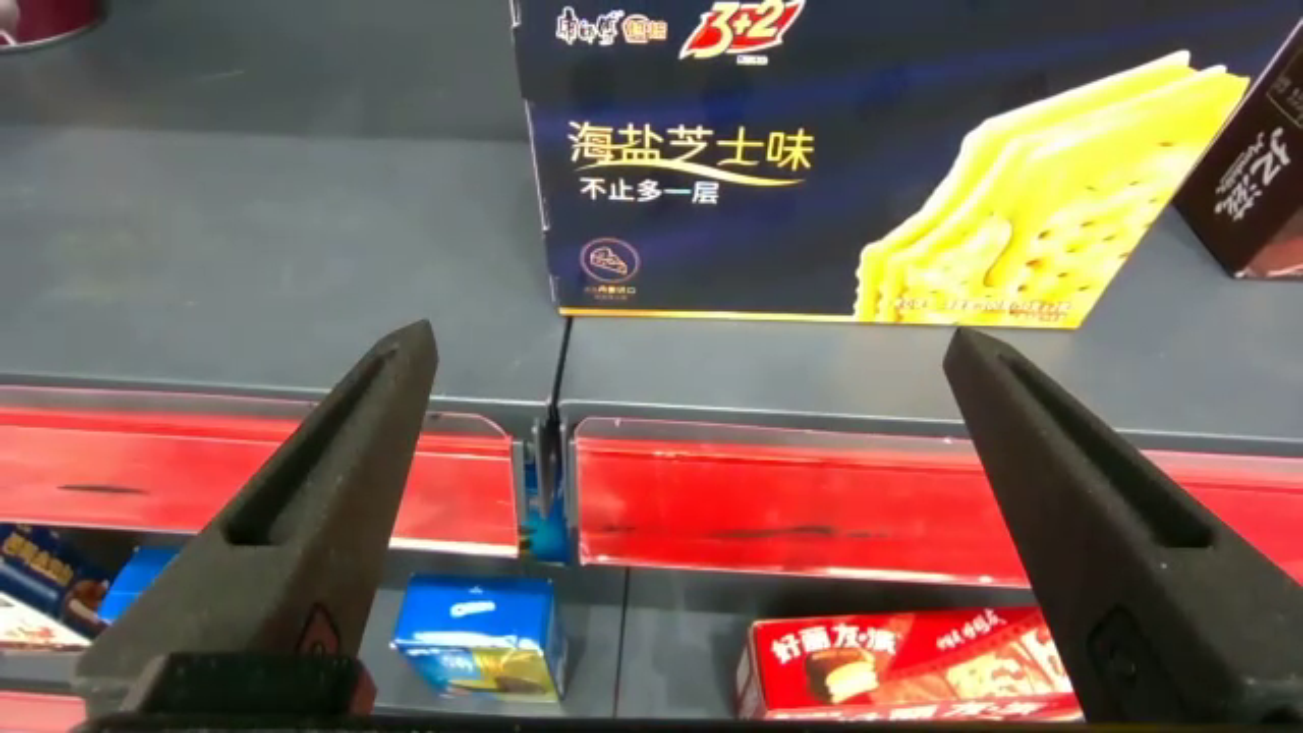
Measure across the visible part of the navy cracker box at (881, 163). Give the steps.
Real size ≈ 16.2 cm
Opposite edges: (536, 163), (1194, 163)
Size in the image = 1194 − 536 = 658 px
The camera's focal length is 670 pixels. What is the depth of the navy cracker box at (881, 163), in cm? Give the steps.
Depth = focal length × real size / size in the image = 670 × 16.2 / 658 = 16.5 cm
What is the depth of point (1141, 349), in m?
0.202
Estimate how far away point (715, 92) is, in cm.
15.3
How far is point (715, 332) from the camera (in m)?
0.206
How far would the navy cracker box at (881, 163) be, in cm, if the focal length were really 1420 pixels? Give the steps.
Depth = focal length × real size / size in the image = 1420 × 16.2 / 658 = 35.0 cm
